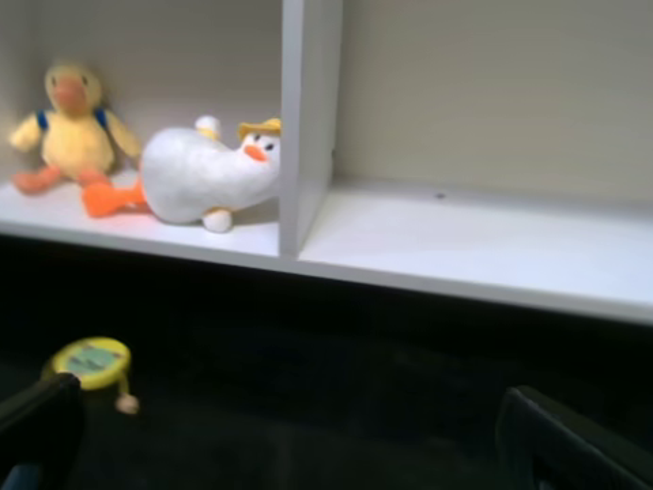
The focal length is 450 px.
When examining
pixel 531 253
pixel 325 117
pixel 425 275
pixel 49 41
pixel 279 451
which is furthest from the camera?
pixel 49 41

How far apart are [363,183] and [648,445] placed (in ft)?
1.031

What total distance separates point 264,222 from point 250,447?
0.175 meters

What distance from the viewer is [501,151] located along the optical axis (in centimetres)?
46.4

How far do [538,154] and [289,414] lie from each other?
1.157 ft

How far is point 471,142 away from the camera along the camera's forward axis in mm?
464

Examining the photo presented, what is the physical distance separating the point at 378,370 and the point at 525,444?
0.851 feet

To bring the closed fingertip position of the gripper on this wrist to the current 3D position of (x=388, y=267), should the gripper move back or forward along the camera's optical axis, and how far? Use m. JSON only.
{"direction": "forward", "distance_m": 0.217}

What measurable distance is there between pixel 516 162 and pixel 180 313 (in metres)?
0.363

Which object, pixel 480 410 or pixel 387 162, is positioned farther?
pixel 387 162

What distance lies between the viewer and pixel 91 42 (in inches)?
17.87

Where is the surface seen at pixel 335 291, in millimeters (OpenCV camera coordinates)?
(8, 46, 435)

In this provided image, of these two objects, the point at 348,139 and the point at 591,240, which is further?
the point at 348,139

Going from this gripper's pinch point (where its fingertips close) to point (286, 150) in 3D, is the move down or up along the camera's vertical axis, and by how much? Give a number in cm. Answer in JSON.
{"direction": "up", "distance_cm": 9.2}

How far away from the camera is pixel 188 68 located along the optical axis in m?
0.454

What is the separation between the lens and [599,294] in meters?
0.301

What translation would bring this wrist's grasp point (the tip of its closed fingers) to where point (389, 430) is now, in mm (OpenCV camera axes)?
(48, 92, 198)

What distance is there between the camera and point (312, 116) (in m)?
0.316

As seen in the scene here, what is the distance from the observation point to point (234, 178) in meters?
0.336

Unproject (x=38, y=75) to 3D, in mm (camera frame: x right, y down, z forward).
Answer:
(-310, -183, 459)

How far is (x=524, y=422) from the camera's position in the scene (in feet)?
0.304

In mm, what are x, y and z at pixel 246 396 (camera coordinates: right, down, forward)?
(-57, 108, 312)

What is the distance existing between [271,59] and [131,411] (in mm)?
341

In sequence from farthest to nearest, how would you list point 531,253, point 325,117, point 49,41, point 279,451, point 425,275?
point 49,41
point 325,117
point 531,253
point 425,275
point 279,451

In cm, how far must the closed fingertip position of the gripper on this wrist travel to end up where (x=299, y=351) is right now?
26.4

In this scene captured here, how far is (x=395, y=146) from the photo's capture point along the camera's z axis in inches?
18.74

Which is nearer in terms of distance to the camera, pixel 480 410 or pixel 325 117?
pixel 480 410
